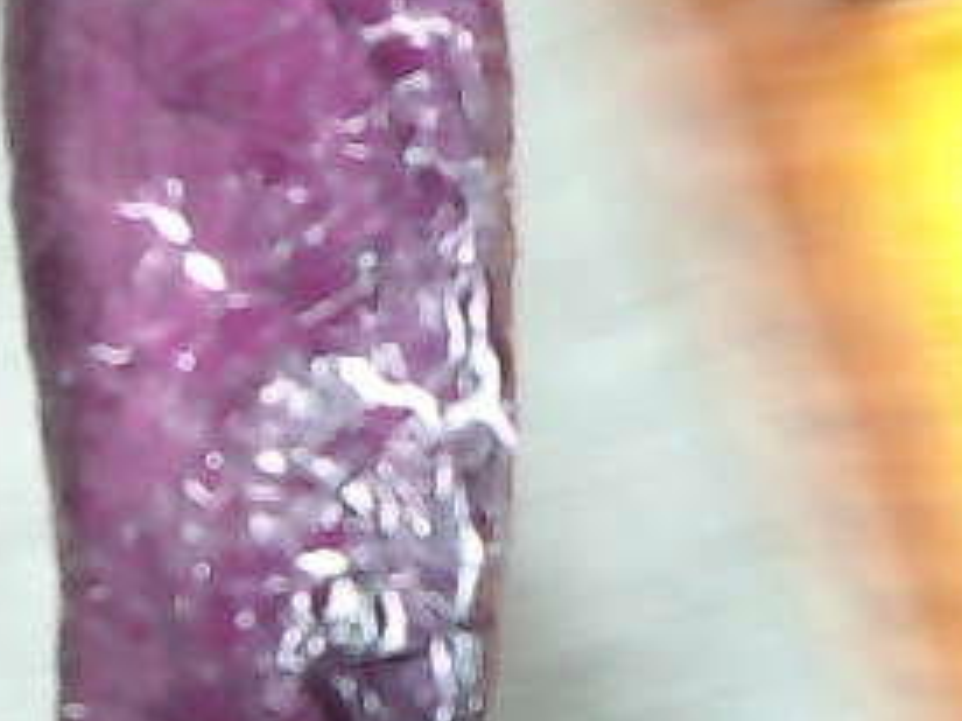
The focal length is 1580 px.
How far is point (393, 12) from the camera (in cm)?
8.8
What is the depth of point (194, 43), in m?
0.087
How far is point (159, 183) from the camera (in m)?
0.088
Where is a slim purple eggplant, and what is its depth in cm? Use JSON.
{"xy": [260, 85], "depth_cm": 8.7}
